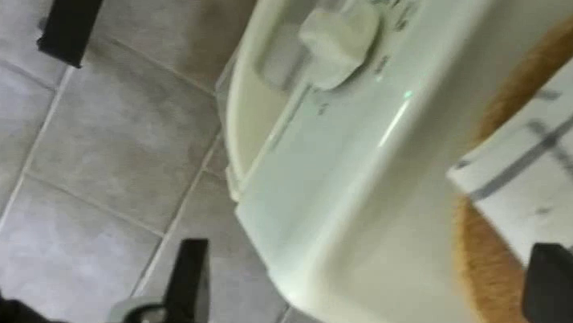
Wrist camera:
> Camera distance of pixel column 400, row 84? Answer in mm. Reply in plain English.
Measured from the camera, pixel column 400, row 84 is 267 millimetres away.
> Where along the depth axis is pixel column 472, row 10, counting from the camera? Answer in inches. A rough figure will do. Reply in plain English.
Along the camera's viewing axis, pixel column 472, row 10 is 10 inches out.
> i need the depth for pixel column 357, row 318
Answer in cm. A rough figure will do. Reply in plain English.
Pixel column 357, row 318 has a depth from the camera of 27 centimetres.
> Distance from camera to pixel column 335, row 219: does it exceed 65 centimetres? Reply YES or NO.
NO
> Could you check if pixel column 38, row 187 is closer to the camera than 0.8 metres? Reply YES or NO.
NO
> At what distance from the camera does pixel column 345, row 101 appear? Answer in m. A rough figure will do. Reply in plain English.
The range from the camera to pixel column 345, row 101 is 0.31 metres.
